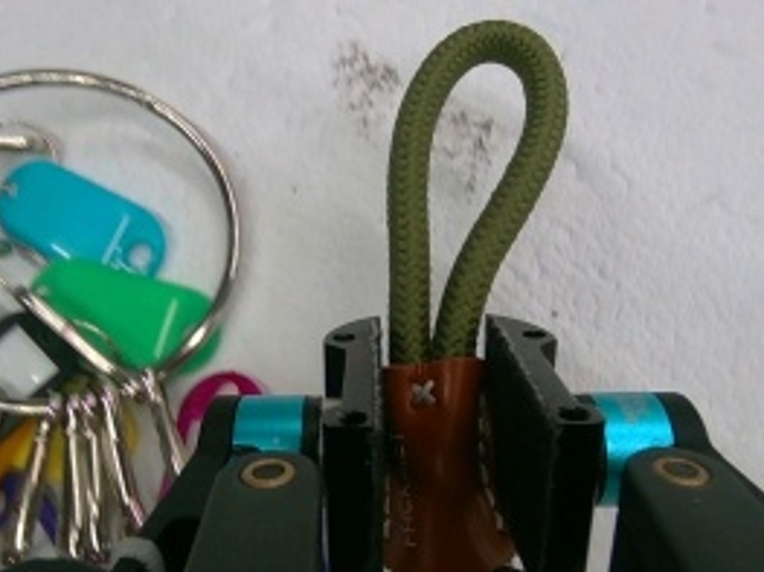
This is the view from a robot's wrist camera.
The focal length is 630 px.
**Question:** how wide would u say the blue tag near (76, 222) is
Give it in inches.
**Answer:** 0.8 in

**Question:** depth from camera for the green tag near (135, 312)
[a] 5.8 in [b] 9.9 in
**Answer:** [a] 5.8 in

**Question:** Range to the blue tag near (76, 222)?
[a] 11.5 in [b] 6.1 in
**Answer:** [b] 6.1 in

